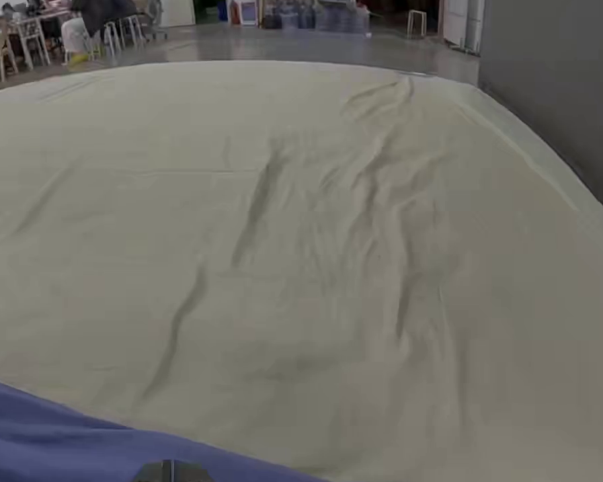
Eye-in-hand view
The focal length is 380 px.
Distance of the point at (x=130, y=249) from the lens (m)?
0.410 m
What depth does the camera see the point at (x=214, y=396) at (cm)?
27.8 cm
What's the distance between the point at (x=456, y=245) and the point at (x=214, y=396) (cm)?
35.0 cm
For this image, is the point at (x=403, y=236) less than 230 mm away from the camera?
No
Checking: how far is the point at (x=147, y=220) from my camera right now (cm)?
45.7 cm
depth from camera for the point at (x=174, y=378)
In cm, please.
28.5 cm
